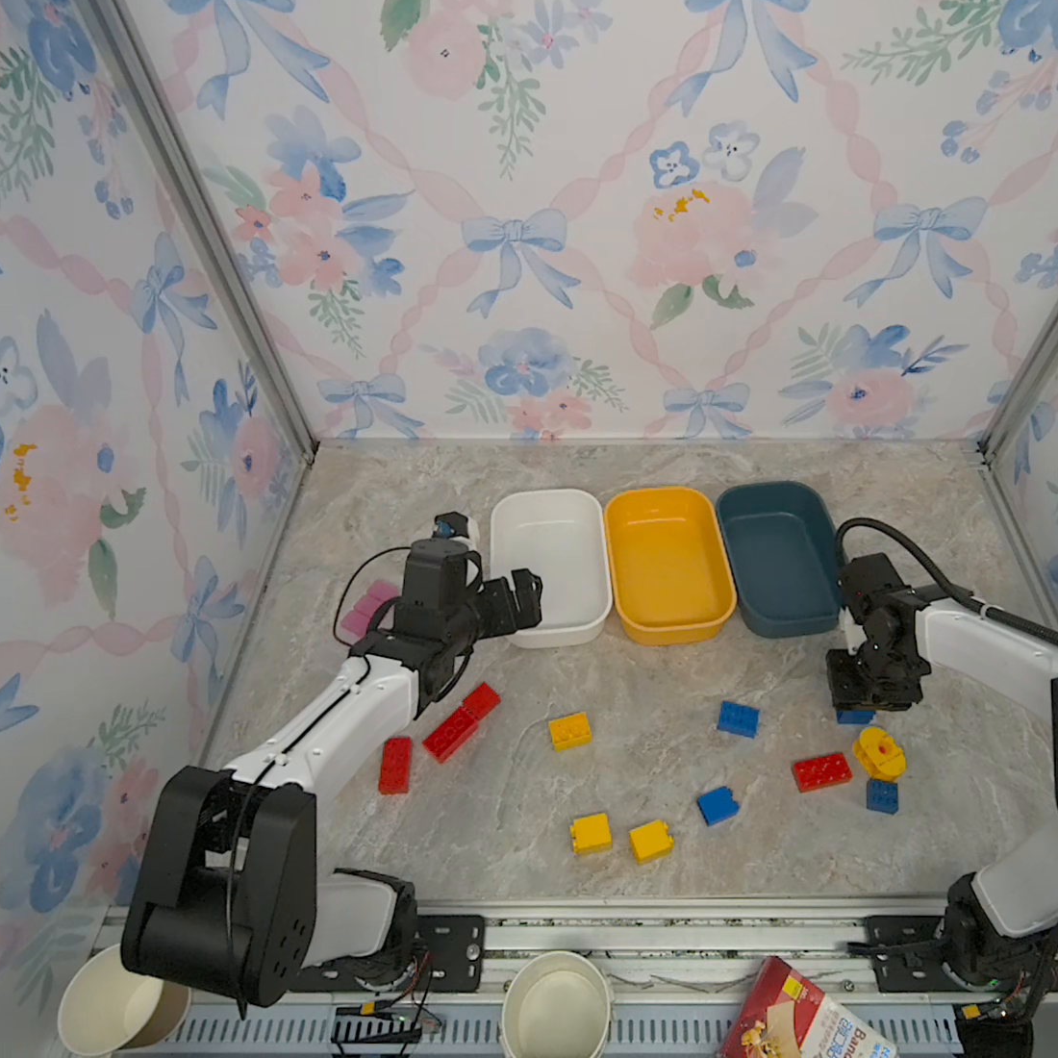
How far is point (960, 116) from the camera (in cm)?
86.7
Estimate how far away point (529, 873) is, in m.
0.81
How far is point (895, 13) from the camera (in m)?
0.79
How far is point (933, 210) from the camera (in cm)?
95.5
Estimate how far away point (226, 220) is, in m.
0.95
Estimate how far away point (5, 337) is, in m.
0.63
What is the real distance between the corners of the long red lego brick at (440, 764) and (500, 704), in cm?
10.2
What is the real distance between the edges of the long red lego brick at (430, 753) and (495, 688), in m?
0.11
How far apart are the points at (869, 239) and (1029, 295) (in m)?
0.27
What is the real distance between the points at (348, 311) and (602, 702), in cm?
67.8
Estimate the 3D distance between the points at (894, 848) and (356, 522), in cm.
87.0
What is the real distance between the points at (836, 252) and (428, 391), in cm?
66.3
